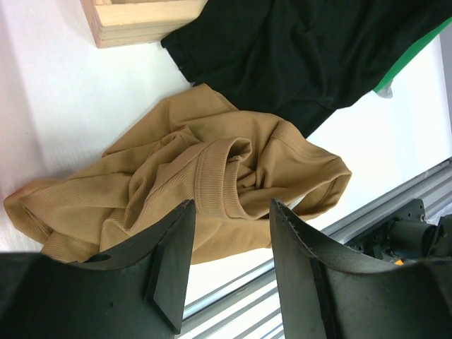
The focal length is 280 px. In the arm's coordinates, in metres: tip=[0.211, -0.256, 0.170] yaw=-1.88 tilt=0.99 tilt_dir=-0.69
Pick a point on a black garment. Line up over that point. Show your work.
Black garment: pixel (299, 60)
Where the gripper would land: (180, 195)
Error right in the picture ≈ 0.157 m
Error up in the picture ≈ 0.154 m
Picture right, in the arm's axes = (cos(yaw), sin(yaw)) = (cos(-1.88), sin(-1.88)) = (-0.304, -0.953)
Picture up, in the arm's axes = (-sin(yaw), cos(yaw)) = (0.953, -0.304)
Move = error right * picture right + error up * picture up = 0.157 * (-0.304, -0.953) + 0.154 * (0.953, -0.304) = (0.099, -0.196) m
Goal = tip + move = (0.211, -0.256) + (0.099, -0.196) = (0.310, -0.452) m
Distance to move = sqrt(0.099^2 + (-0.196)^2) = 0.220 m
Lined up already (within 0.02 m)? 0.220 >= 0.02, so no
